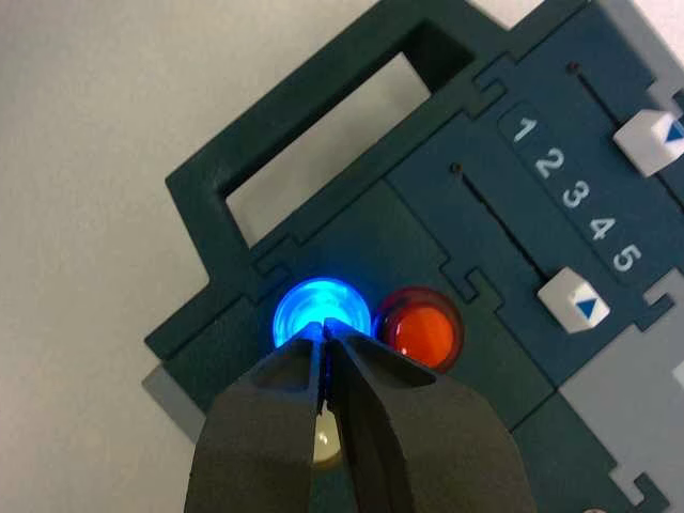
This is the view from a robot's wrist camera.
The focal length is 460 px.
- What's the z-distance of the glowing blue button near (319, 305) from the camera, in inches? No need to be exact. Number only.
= 6
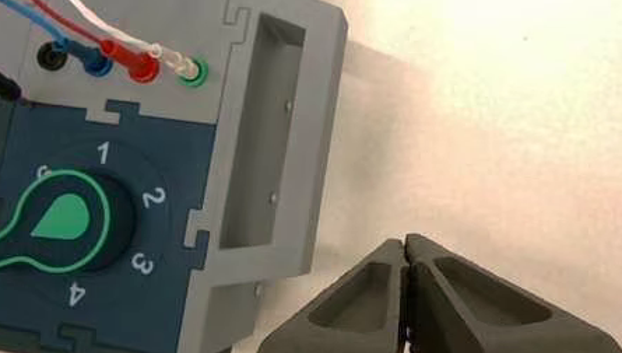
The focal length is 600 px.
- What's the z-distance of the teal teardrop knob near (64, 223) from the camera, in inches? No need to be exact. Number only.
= 10
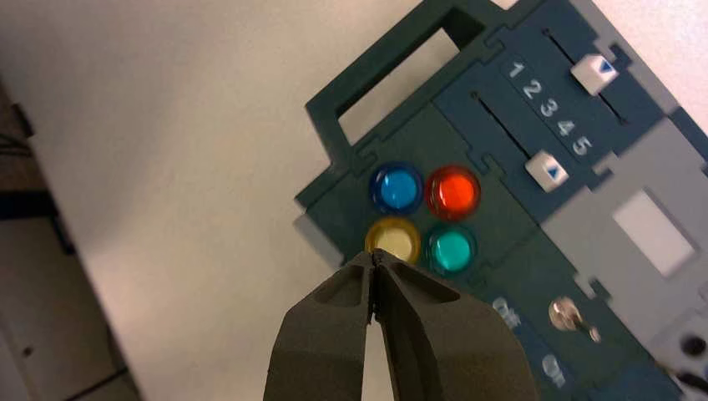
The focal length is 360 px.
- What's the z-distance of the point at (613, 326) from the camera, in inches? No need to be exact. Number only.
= 8
